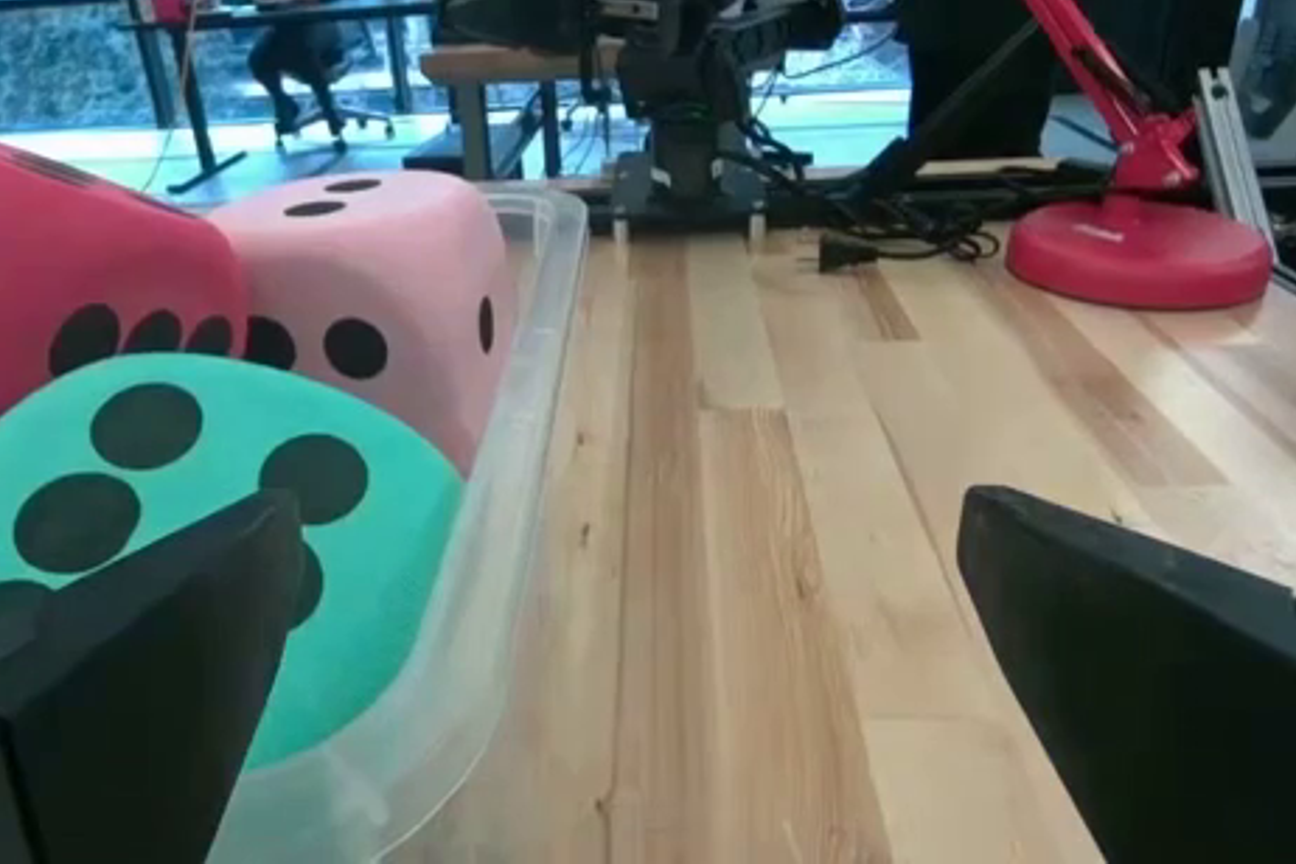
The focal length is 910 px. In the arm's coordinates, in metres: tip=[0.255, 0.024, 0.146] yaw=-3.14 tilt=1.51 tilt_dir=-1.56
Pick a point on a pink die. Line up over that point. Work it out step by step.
Pink die: at (371, 248)
Going straight down, the gripper lands: below the image
Gap right in the image ≈ -0.060 m
Gap up in the image ≈ 0.133 m
Image right, in the arm's axes = (cos(yaw), sin(yaw)) = (cos(-3.14), sin(-3.14)) = (-1.000, -0.002)
Image up, in the arm's axes = (-sin(yaw), cos(yaw)) = (0.002, -1.000)
Move = gap right · image right + gap up · image up = -0.060 · (-1.000, -0.002) + 0.133 · (0.002, -1.000) = (0.060, -0.133) m
Goal = tip + move = (0.255, 0.024) + (0.060, -0.133) = (0.315, -0.109) m
Distance to move = √(0.060² + (-0.133)²) = 0.146 m
Lined up before moving (within 0.02 m)? 0.146 ≥ 0.02, so no
